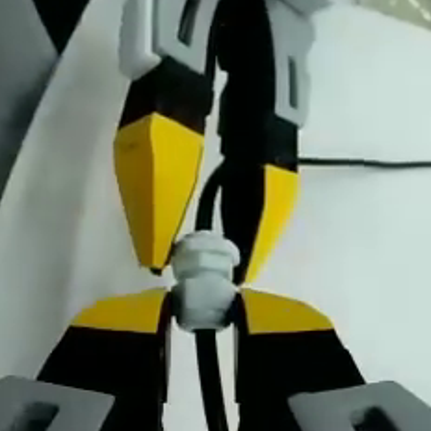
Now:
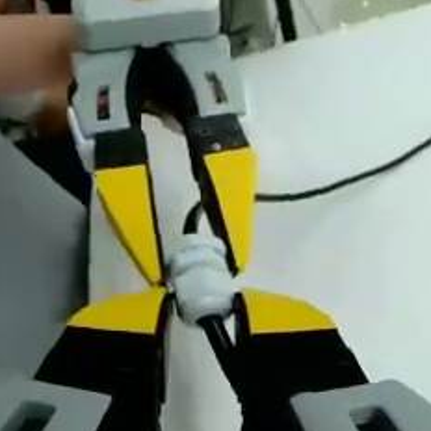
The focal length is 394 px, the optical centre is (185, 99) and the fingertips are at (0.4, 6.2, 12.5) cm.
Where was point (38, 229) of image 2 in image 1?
[1, 56]
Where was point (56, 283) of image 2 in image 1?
out of view
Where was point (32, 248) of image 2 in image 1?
out of view
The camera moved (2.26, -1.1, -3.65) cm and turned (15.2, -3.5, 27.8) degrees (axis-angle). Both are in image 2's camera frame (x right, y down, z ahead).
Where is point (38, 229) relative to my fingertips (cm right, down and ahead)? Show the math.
Match in image 1: (1, 56)
Lens distortion: too large to triangulate
Depth ≈ 31.9 cm
Right of the camera ≈ -13.1 cm
Down from the camera ≈ 11.6 cm
From the fingertips = (right, down, depth) - fingertips = (-13.1, 11.6, 31.9) - (0.4, 6.2, 12.5) = (-13.5, 5.4, 19.4) cm
Between the fingers? no
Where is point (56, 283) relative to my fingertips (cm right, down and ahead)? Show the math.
Match in image 1: out of view, so can't triangulate
Depth ≈ 29.1 cm
Right of the camera ≈ -10.8 cm
Down from the camera ≈ 15.4 cm
From the fingertips = (right, down, depth) - fingertips = (-10.8, 15.4, 29.1) - (0.4, 6.2, 12.5) = (-11.2, 9.2, 16.6) cm
Between the fingers? no
